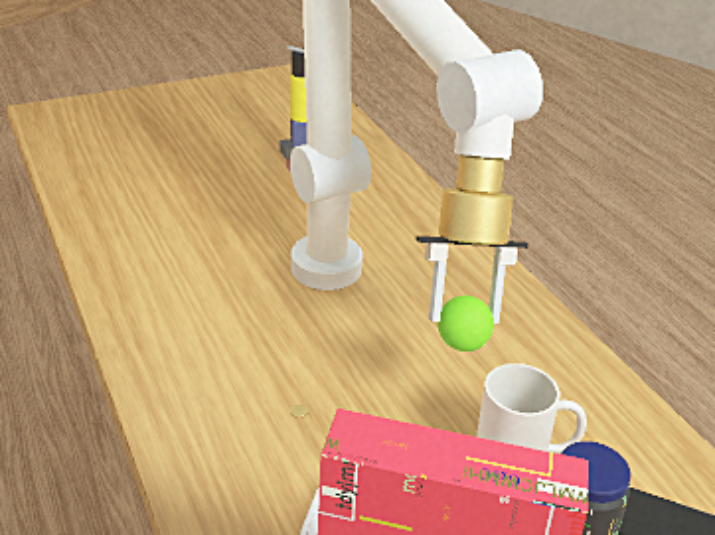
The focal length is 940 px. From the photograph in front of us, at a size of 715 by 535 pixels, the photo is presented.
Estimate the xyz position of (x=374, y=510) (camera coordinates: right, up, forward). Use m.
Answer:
(0.013, -0.183, 0.733)

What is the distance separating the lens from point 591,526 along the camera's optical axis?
0.920m

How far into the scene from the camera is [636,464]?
3.598 ft

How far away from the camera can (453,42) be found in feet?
3.276

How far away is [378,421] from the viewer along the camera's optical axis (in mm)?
743

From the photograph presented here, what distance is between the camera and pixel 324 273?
51.50 inches

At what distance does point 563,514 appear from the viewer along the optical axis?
0.688 metres

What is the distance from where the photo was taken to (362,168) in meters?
1.247

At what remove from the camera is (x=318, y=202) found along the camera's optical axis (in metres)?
1.268

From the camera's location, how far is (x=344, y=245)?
4.332 ft

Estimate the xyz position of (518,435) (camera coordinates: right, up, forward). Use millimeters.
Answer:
(168, -175, 1009)
